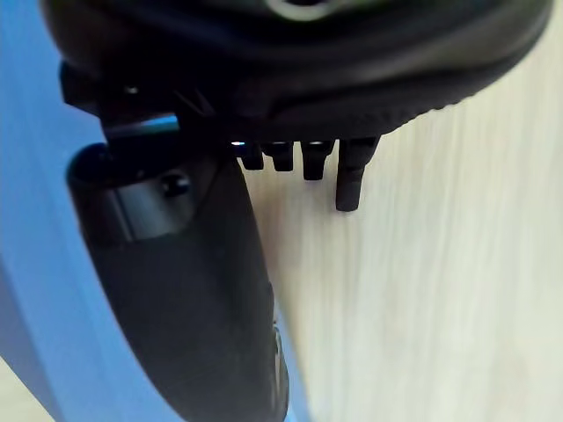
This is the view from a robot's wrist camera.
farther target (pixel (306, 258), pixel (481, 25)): Pixel (306, 258).
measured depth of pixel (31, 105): 7.5in.
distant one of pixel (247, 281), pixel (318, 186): Pixel (318, 186).
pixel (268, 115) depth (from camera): 2.4in.
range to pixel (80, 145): 7.8in.
